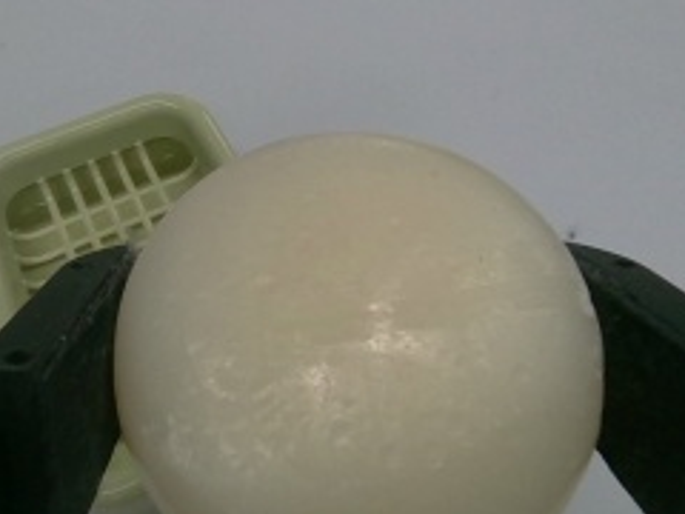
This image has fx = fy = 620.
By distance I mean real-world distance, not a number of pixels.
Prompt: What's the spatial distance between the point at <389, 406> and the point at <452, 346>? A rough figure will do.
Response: roughly 1 cm

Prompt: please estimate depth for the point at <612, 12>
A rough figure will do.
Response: roughly 29 cm

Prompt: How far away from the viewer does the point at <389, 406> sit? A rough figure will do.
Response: roughly 7 cm

